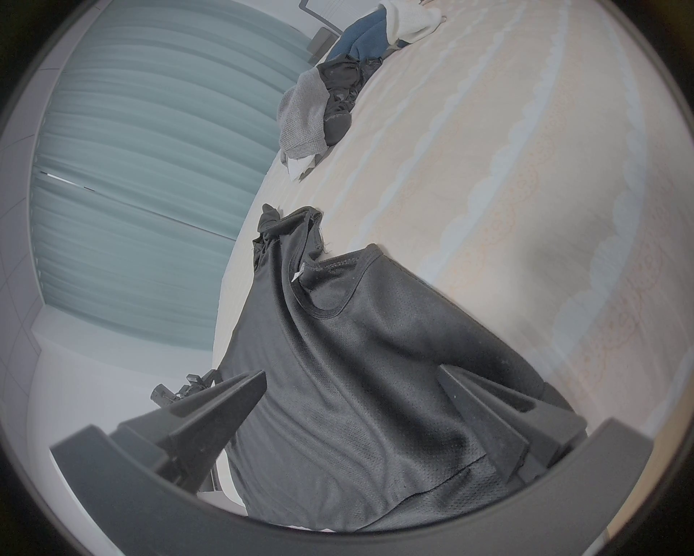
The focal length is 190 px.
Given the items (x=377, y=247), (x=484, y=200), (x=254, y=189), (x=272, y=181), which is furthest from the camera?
(x=254, y=189)

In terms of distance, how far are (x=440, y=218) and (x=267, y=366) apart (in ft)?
0.90

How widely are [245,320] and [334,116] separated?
0.45 m

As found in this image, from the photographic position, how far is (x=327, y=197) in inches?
9.39

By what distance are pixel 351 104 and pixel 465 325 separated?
0.41m

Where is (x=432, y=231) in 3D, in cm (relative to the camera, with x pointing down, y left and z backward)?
(-3.1, -5.6, -11.4)

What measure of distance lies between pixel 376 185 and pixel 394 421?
19.1cm

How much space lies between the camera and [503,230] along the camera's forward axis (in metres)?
0.08

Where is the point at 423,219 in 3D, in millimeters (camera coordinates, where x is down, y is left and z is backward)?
(-41, -53, -121)

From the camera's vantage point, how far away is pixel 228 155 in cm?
107.9

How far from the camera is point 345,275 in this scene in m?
0.16

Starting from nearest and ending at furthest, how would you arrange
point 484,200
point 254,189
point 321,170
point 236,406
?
1. point 236,406
2. point 484,200
3. point 321,170
4. point 254,189

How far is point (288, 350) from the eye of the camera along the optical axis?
8.07 inches

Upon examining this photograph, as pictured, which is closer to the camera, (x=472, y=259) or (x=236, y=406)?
(x=236, y=406)

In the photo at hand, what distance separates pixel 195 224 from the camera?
126.2 cm

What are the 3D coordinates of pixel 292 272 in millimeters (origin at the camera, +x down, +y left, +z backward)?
(-7, 68, -231)

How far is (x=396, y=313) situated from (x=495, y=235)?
2.85 inches

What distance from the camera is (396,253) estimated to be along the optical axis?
131 mm

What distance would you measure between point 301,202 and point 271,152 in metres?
1.29

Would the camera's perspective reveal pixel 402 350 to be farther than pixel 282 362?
No

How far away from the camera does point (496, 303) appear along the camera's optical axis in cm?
7.6

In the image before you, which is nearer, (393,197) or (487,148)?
(487,148)

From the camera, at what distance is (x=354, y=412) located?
11.4 cm
